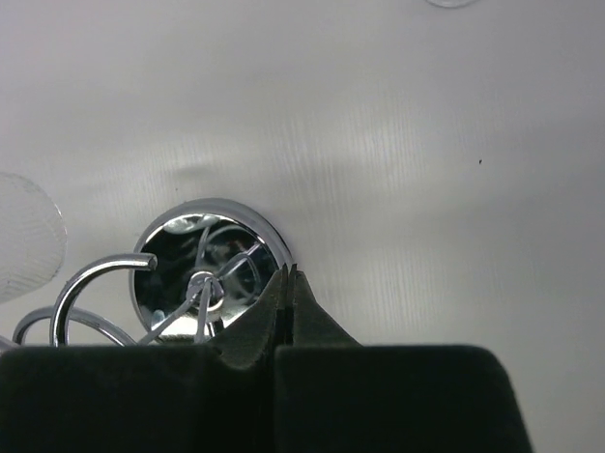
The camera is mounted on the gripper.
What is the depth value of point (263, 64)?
30.7 cm.

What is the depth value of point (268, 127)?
31.3 cm.

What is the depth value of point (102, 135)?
32.9 cm.

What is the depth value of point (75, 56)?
32.2 cm.

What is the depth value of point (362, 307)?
32.7 cm.

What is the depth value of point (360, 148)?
30.8 cm.

